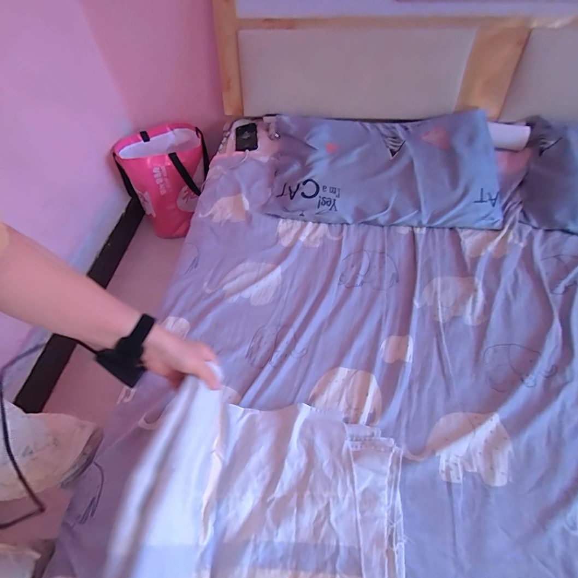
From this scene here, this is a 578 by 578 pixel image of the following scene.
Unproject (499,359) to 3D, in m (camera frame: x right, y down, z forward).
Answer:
(0.476, 0.159, 0.740)

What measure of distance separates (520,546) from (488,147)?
3.440ft

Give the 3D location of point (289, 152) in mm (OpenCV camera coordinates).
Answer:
(1, -461, 1103)

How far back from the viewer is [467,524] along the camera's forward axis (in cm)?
56.9

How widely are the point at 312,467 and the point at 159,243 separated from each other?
1.26m

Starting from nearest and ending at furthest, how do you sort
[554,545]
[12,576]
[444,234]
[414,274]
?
[12,576] → [554,545] → [414,274] → [444,234]

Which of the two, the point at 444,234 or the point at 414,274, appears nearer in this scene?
the point at 414,274

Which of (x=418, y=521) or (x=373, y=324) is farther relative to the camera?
(x=373, y=324)

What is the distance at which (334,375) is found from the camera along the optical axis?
72.5 cm

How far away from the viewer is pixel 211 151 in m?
1.39

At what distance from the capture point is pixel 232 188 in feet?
3.49

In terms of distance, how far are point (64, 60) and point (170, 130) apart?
1.385 ft

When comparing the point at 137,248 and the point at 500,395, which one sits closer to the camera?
the point at 500,395

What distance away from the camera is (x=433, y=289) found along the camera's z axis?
2.770 ft

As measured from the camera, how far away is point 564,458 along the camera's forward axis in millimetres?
614

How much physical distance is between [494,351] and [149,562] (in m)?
0.75

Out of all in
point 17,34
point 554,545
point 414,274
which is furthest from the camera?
point 17,34

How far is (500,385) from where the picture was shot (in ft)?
2.31

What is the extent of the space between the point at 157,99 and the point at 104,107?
210 millimetres

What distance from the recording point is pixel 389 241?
0.94 m

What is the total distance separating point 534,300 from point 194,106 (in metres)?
1.35

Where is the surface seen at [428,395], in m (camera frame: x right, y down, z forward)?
(0.298, 0.229, 0.701)

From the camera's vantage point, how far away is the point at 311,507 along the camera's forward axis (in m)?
0.56
